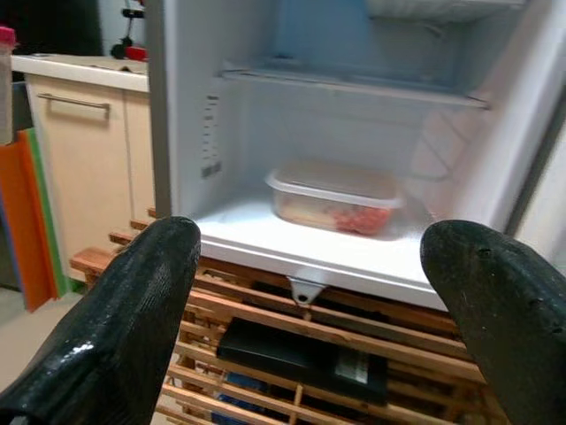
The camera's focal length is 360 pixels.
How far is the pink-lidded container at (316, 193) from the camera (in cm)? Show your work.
Actual size ≈ 17.4 cm
Edge pixels: (270, 186), (400, 207)
Size in pixels = √((400 - 270)² + (207 - 186)²) = 132 px
Depth = focal length × actual size / size in pixels = 360 × 17.4 / 132 = 47.5 cm
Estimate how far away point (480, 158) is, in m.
0.414
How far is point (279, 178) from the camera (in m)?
0.497
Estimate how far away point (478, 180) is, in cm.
40.9
